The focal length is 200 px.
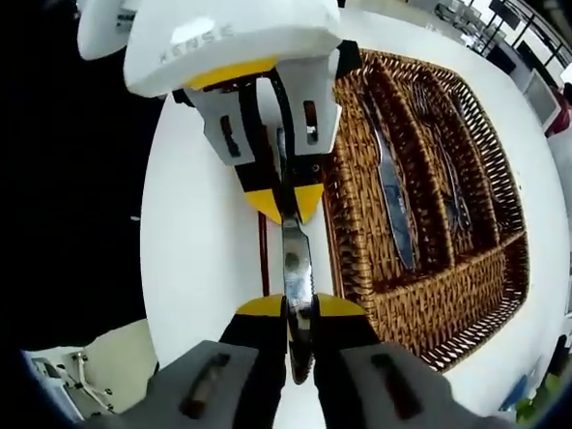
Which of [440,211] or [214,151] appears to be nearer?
[440,211]

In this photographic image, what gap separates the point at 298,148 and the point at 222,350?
0.374ft

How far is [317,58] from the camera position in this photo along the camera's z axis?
7.8 cm

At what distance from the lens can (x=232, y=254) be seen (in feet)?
0.580

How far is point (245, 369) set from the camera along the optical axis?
0.048 meters

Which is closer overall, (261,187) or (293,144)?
(293,144)

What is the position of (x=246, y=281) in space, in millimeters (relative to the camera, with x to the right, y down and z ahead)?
(-35, 59, 171)

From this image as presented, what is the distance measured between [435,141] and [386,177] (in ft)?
0.339

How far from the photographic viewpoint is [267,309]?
93 millimetres

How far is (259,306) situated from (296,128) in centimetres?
10.1

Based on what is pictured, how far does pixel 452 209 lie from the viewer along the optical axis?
172 mm

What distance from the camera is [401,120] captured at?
0.551 feet

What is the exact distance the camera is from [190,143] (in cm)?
20.4

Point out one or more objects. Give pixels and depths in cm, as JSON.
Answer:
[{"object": "wicker tray", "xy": [442, 297], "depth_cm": 15.5}]

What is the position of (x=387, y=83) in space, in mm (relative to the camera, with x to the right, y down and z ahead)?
(111, -144, 170)

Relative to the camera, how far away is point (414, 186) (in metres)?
0.169

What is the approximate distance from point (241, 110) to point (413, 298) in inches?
8.33
